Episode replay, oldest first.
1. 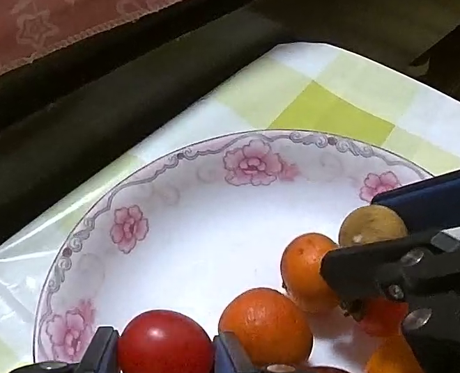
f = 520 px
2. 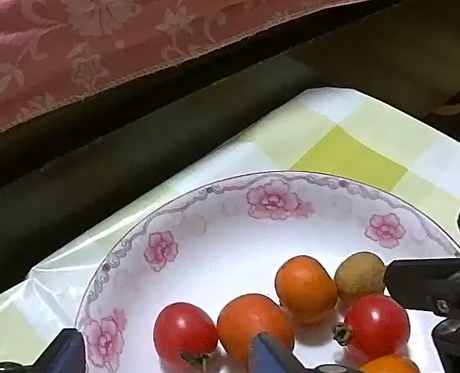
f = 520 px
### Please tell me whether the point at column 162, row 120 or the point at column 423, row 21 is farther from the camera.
Probably the point at column 423, row 21.

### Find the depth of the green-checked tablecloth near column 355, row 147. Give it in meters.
Roughly 0.322 m from the viewpoint.

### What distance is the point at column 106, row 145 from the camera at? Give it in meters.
The point at column 106, row 145 sits about 0.274 m away.

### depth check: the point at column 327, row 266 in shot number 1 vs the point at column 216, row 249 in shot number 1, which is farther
The point at column 216, row 249 in shot number 1 is farther.

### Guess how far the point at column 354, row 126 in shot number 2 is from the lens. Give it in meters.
Estimated at 0.335 m.

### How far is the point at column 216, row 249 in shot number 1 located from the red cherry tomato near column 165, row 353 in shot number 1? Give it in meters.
Looks like 0.088 m.

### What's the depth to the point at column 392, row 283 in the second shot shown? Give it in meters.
0.180 m.

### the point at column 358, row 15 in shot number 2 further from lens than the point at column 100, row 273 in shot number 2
Yes

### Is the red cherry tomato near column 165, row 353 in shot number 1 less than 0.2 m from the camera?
Yes

